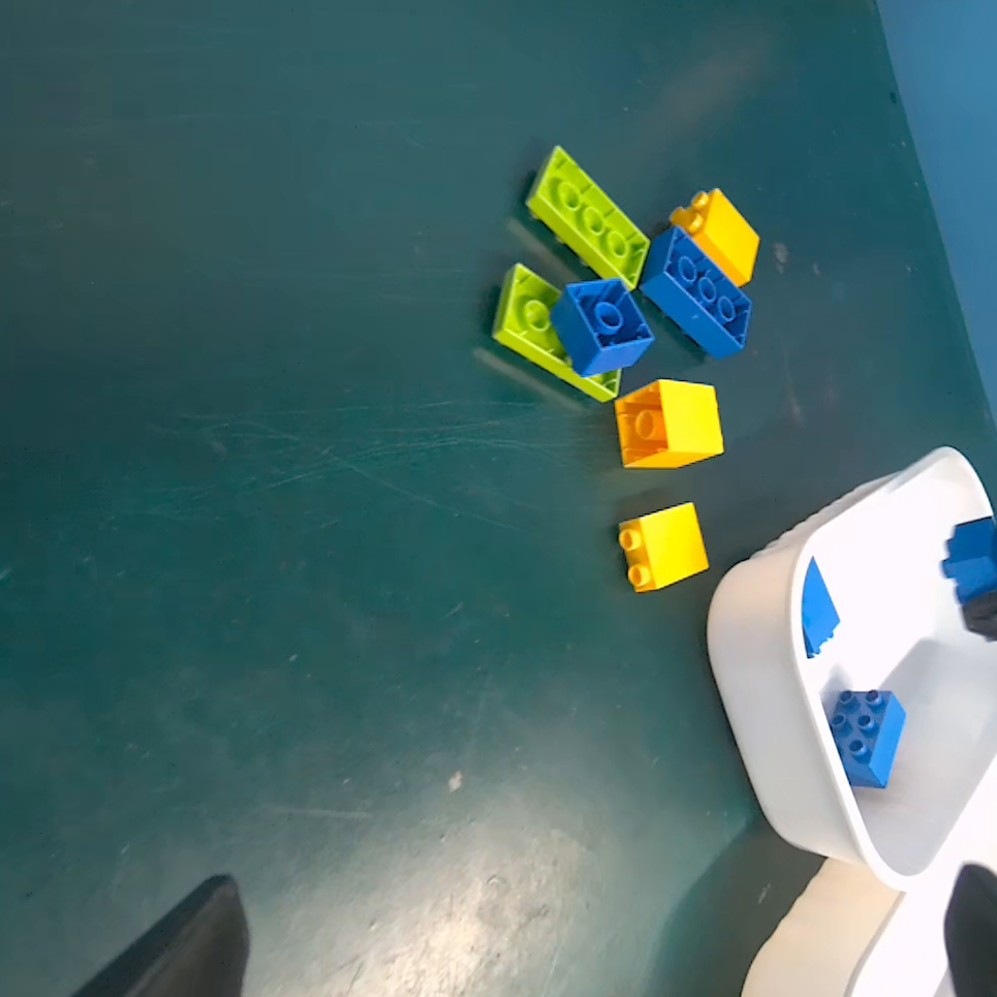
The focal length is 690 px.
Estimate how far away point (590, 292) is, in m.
0.301
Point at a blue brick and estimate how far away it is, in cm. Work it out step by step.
Location: (687, 285)
Edge pixels: (651, 249), (743, 345)
Apparent size = sqrt((743 - 651)**2 + (345 - 249)**2) = 133 px
True size ~ 7.1 cm
Distance from the camera = focal length * true size / apparent size = 690 * 7.1 / 133 = 36.8 cm
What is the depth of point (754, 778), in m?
0.340
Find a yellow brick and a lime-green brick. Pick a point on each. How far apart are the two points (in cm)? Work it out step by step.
Yellow brick: at (666, 418), depth ~ 31.1 cm
Lime-green brick: at (570, 203), depth ~ 32.3 cm
Gap in the image plane ~ 10.5 cm
Depth gap = 32.3 - 31.1 = 1.2 cm
Straight-line distance = sqrt(gap in the image plane**2 + depth gap**2) = sqrt(10.5**2 + 1.2**2) = 10.6 cm
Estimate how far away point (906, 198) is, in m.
0.608
